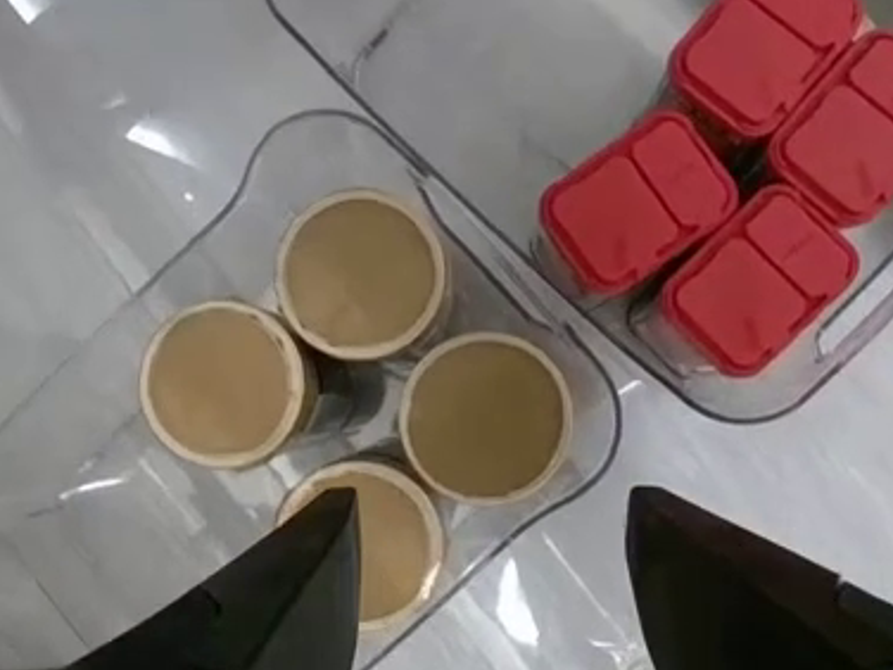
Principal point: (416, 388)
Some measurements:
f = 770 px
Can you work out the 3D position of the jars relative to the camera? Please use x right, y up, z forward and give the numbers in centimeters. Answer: (-2.4, 4.0, 26.3)
